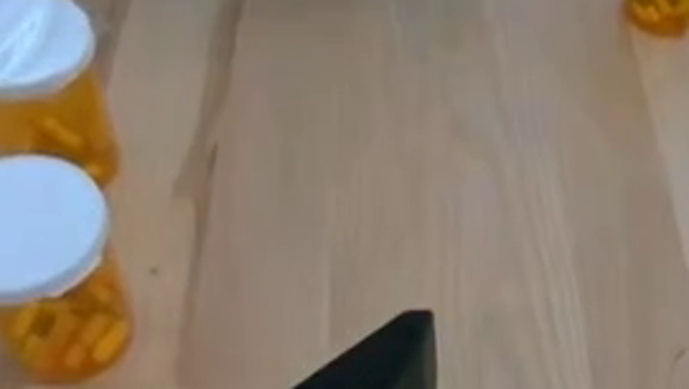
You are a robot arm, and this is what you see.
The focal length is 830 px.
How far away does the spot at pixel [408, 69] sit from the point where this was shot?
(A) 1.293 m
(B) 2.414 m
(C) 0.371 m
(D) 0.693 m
(C)

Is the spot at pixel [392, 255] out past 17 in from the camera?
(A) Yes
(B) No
(B)

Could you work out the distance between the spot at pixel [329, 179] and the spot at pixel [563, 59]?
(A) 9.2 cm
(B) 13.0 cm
(B)

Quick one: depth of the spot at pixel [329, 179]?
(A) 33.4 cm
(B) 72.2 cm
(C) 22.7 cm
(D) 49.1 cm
(A)

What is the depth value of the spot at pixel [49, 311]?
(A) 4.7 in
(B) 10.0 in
(B)

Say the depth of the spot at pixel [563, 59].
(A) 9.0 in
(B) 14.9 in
(B)

